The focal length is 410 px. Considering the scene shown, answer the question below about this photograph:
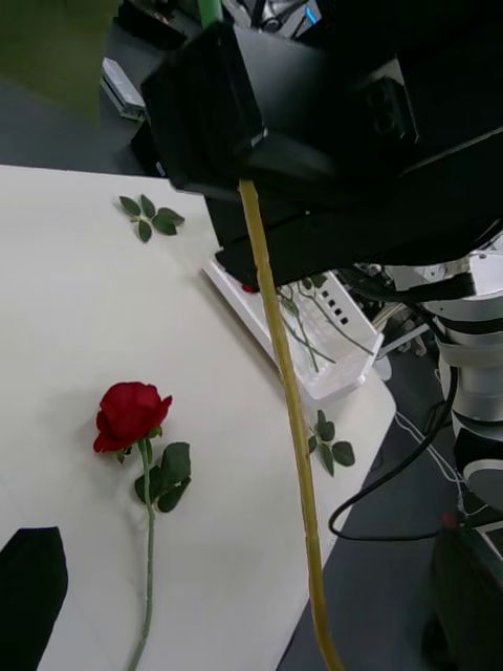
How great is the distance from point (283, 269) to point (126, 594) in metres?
0.397

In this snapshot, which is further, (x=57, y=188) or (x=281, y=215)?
(x=57, y=188)

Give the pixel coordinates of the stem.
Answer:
[305, 472]

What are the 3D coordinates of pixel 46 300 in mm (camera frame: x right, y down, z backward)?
(-252, -44, -510)

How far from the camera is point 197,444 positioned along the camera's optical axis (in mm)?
554

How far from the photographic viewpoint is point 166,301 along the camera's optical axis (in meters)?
0.664

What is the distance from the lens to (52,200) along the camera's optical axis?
60.6 centimetres

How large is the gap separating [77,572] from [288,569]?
28.9cm

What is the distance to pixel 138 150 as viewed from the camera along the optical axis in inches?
92.52

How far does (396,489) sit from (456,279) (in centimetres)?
255.5

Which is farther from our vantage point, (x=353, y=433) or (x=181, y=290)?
(x=353, y=433)

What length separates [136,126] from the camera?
2.552 m

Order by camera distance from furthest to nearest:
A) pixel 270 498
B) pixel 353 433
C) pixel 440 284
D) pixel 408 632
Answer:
1. pixel 408 632
2. pixel 353 433
3. pixel 270 498
4. pixel 440 284

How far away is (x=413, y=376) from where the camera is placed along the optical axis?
353.1 centimetres

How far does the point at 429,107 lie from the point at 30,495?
0.431 m

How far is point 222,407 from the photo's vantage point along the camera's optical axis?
625 millimetres

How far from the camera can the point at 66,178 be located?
0.653 meters

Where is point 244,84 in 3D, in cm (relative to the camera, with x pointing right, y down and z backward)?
(-0.1, -4.7, -7.7)
